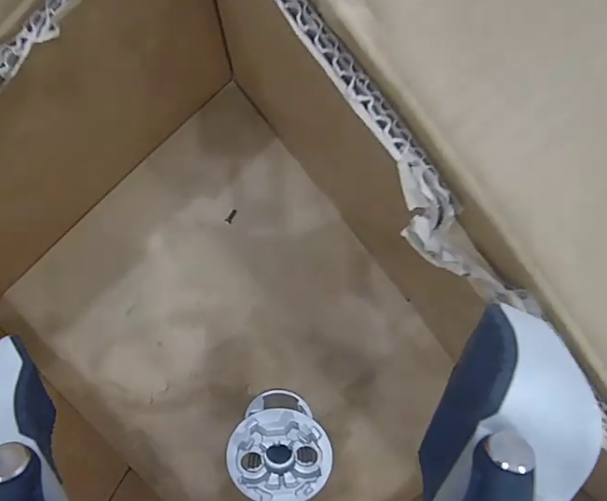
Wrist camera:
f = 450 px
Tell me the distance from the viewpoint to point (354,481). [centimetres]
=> 29.5 cm.
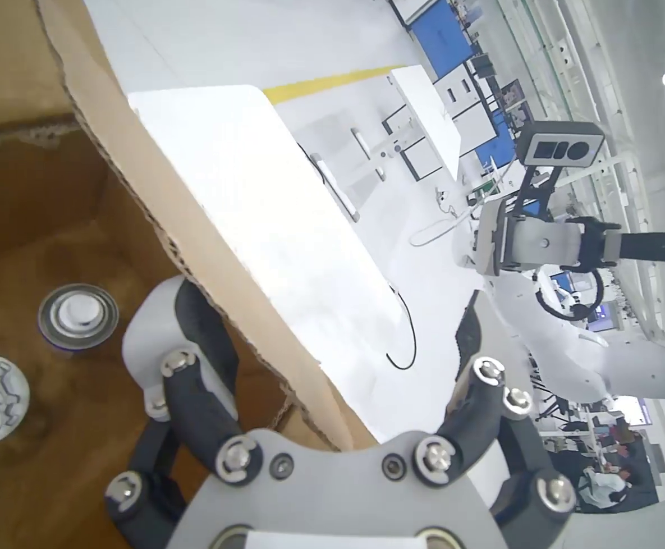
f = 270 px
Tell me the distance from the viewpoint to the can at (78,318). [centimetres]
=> 15.8 cm.
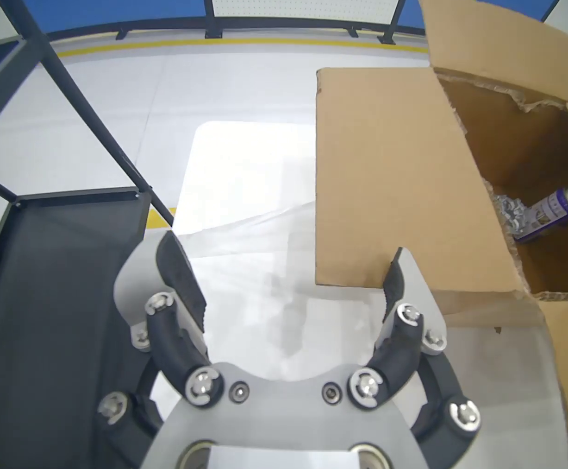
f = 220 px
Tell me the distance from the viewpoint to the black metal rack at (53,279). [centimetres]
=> 45.0 cm.
